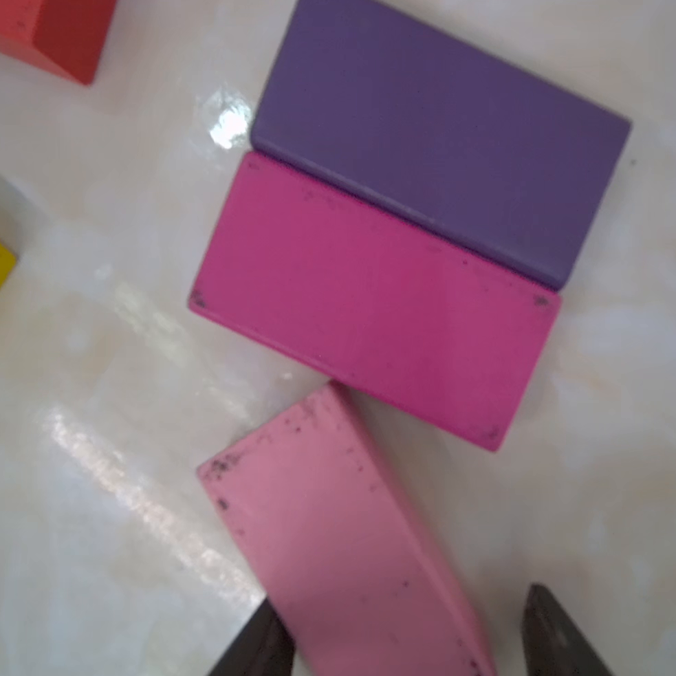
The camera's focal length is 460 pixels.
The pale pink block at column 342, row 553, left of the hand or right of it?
left
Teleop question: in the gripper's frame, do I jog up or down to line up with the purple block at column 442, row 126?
up
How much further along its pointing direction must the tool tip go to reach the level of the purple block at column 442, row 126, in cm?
2.4 cm
